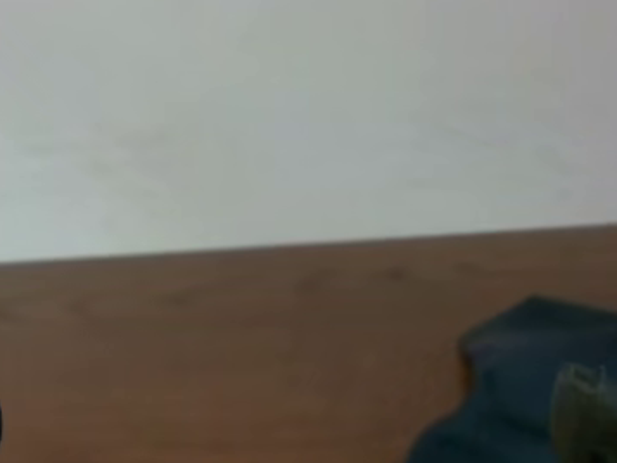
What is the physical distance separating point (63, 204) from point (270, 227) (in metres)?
0.243

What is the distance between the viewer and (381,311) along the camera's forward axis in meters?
0.531

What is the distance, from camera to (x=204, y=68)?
1.868 feet

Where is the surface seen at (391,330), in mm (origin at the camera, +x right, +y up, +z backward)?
(72, -87, -503)

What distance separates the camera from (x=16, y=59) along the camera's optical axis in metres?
0.562

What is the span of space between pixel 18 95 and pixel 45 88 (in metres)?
0.033

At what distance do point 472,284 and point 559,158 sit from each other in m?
0.175

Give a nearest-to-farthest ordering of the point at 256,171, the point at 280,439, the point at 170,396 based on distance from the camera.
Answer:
1. the point at 280,439
2. the point at 170,396
3. the point at 256,171

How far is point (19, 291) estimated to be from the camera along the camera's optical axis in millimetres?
603

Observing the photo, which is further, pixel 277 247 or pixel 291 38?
pixel 277 247

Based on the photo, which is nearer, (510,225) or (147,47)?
(147,47)

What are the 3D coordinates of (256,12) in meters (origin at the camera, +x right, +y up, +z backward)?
(-0.052, 0.217, -0.547)

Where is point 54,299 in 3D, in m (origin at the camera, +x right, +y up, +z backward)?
(-0.271, -0.073, -0.584)

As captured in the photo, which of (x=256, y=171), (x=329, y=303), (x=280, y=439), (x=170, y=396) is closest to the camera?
(x=280, y=439)

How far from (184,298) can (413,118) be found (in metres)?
0.304

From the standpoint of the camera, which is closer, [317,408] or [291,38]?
[317,408]

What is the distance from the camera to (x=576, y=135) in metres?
0.604

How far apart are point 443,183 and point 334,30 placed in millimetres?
204

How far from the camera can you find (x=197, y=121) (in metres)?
0.593

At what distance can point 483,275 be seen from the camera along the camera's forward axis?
1.892ft

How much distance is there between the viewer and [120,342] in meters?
0.508

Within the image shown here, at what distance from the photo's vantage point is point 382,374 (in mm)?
455

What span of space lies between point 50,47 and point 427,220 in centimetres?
44.7
